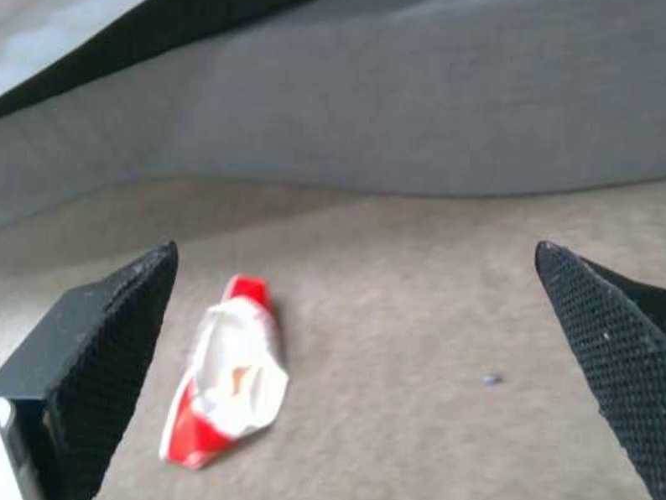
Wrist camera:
the surface at 492,205 to the surface at 622,101 dist (cm):
13.5
estimated depth of the surface at 223,84 (cm):
44.6
distance the surface at 320,450 to the surface at 223,84 (cm):
30.5
viewer distance to the surface at 492,205 (cm):
44.9
more distant: the surface at 257,483 or the surface at 404,179:
surface at 404,179
direct distance the surface at 257,483–the surface at 336,252 (cm):
20.7
less depth (the surface at 622,101 vs the surface at 336,252):
surface at 622,101
the surface at 320,450 camera range (cm):
38.6
